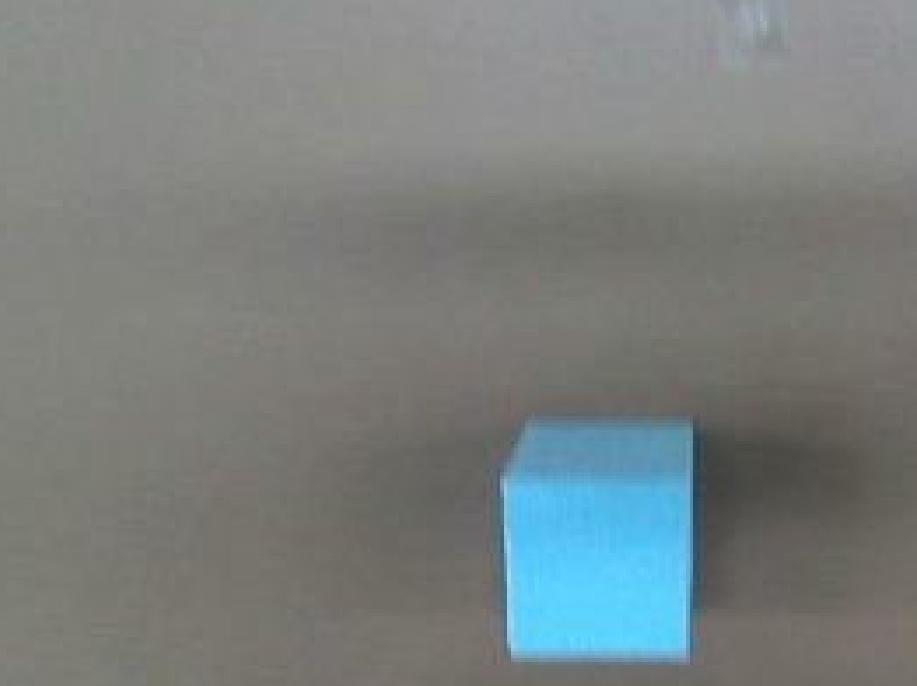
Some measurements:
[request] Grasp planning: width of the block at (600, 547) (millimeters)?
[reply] 62 millimeters
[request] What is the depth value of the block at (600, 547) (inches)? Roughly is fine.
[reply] 17 inches
